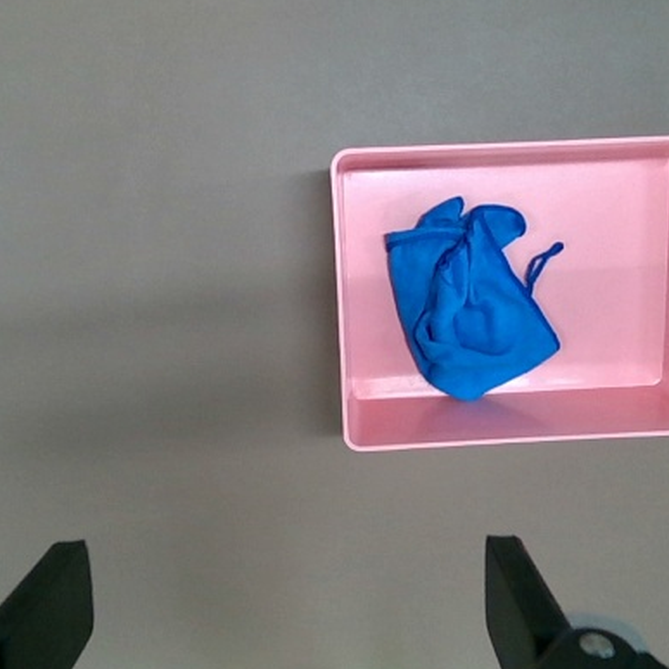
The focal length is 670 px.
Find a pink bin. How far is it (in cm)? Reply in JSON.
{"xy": [637, 299], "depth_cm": 61.7}
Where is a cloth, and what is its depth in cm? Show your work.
Position in the image: (476, 329)
Opposite edges: (437, 207), (524, 370)
Apparent size = √((524 − 437)² + (370 − 207)²) = 185 px
Physical size ≈ 16.6 cm
Depth = focal length × physical size ÷ apparent size = 670 × 16.6 ÷ 185 = 60.1 cm
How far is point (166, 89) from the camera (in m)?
0.584
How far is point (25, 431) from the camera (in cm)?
64.3
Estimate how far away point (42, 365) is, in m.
0.631
